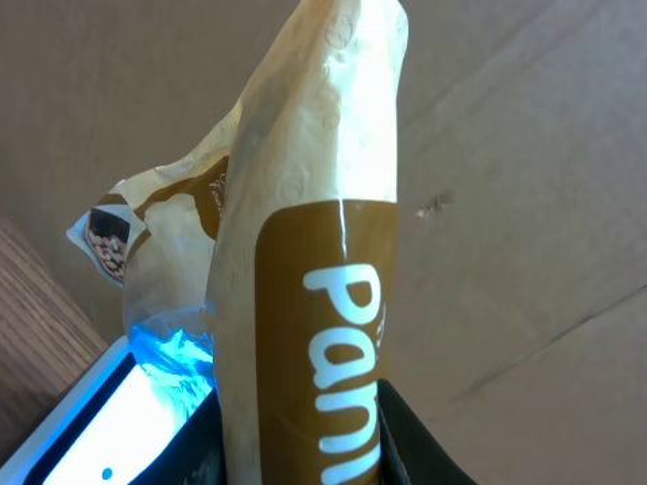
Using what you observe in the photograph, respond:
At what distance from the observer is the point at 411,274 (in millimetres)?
252

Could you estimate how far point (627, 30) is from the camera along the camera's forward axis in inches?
8.26

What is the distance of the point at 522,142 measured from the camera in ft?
0.748

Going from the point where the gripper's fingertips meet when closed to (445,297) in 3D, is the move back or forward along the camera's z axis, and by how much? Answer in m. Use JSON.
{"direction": "forward", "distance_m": 0.154}

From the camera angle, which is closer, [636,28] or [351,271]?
[351,271]

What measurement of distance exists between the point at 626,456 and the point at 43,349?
0.335m

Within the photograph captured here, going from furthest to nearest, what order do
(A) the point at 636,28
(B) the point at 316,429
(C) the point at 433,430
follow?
(C) the point at 433,430, (A) the point at 636,28, (B) the point at 316,429

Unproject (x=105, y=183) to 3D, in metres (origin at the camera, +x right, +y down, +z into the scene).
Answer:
(-0.151, -0.040, 0.297)

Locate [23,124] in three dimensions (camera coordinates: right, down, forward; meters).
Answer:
(-0.219, -0.086, 0.310)

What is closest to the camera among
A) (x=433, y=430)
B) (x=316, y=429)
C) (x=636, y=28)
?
(x=316, y=429)

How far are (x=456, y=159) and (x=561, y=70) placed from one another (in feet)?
0.213

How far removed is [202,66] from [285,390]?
25.3cm

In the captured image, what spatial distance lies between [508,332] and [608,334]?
4.9cm

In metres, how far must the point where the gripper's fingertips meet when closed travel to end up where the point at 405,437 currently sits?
0.032

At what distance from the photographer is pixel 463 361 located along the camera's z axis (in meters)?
0.252

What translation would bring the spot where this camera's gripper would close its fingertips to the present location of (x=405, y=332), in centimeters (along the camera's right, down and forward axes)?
(5.0, 1.8, 16.3)

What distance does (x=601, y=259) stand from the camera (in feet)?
0.745

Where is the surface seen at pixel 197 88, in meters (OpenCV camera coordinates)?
(-0.080, -0.097, 0.273)

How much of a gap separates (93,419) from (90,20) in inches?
10.20

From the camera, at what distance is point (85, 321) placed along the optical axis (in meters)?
0.292

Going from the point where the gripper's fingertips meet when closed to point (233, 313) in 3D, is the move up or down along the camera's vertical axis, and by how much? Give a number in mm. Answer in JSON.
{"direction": "up", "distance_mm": 23}

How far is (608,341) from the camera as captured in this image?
0.762 ft

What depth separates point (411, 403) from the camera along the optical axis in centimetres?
26.3

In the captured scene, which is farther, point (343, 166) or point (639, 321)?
point (639, 321)

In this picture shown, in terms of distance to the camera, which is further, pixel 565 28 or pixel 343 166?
pixel 565 28

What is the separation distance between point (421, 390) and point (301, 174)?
0.226m

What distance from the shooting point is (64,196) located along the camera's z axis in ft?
1.004
